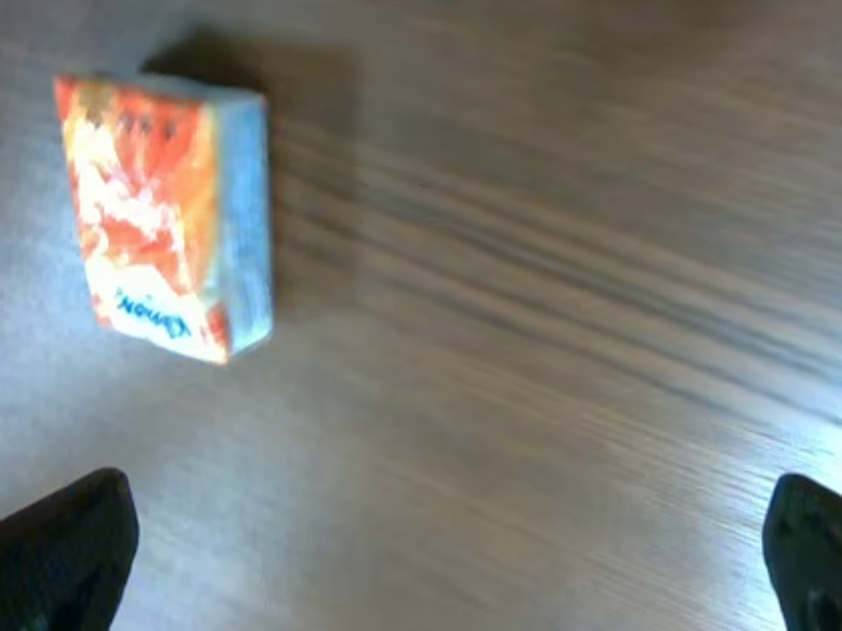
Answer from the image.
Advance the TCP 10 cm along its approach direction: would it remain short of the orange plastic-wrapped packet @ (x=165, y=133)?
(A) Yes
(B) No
(B)
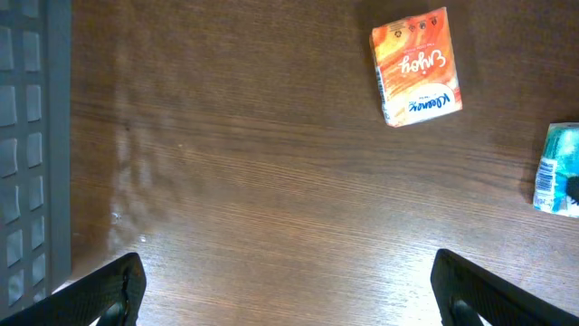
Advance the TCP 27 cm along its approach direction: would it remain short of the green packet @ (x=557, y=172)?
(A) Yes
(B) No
(B)
